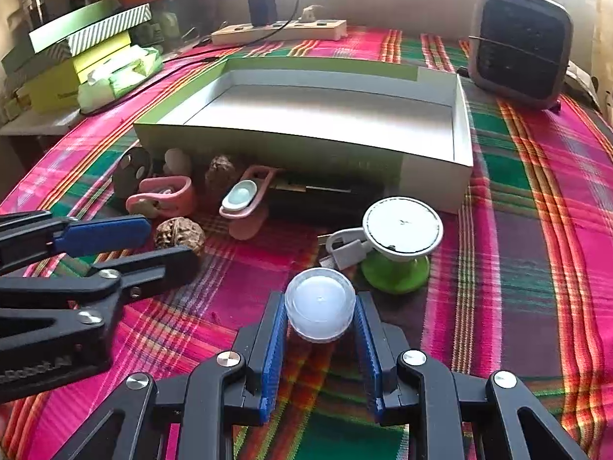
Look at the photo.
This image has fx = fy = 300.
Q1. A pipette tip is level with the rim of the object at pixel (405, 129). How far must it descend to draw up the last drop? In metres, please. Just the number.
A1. 0.035

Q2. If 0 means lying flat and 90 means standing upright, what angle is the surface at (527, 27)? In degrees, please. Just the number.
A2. 83

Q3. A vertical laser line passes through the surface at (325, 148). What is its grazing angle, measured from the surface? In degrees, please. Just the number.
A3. 2

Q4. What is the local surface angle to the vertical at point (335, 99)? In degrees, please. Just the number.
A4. 88

